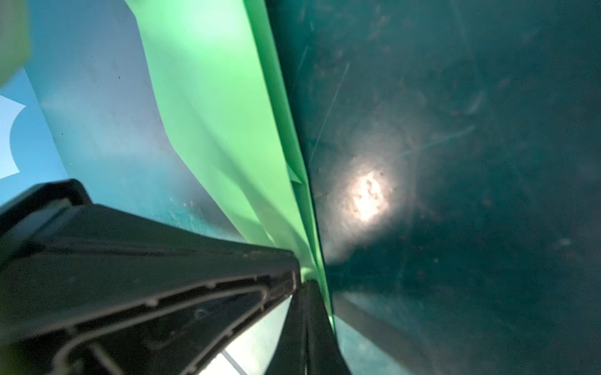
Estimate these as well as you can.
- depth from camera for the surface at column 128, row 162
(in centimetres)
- The camera is 19.5 centimetres from the surface at column 128, row 162.
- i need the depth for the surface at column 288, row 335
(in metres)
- 0.065 metres from the camera.
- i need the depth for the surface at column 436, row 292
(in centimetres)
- Approximately 6.4 centimetres.
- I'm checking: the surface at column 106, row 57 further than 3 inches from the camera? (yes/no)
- yes
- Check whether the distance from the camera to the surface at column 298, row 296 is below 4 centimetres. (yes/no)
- no
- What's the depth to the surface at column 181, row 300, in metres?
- Somewhere near 0.063 metres.
